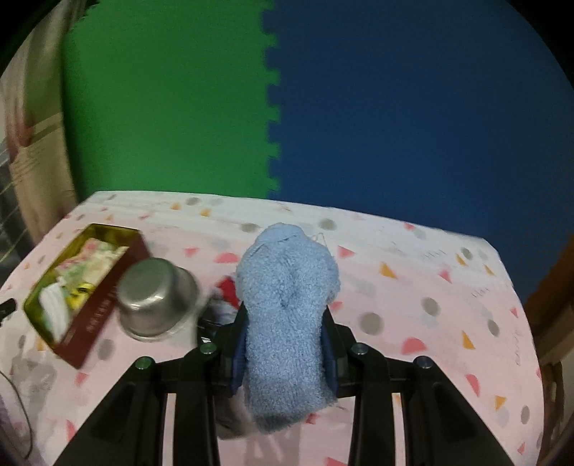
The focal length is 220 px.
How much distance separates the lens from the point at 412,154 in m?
0.332

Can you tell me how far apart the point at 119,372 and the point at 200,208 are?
342 millimetres

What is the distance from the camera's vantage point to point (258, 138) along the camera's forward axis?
0.391m

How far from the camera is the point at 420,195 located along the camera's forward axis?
37.2cm

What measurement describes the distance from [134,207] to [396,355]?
1.936 feet

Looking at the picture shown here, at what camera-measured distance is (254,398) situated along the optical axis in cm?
7.8

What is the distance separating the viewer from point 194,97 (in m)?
0.350

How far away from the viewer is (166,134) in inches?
16.21

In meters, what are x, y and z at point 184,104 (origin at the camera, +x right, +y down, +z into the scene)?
(-0.210, -0.306, 0.362)

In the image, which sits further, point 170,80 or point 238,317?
point 170,80

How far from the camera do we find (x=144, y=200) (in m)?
0.467

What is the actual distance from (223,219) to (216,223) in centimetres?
1.5

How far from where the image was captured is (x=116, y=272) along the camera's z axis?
0.242 metres

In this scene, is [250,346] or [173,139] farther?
[173,139]

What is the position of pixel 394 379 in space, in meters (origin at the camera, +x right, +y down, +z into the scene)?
(0.040, 0.047, 0.061)

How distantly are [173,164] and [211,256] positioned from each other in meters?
0.292

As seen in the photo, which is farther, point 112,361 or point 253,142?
point 253,142
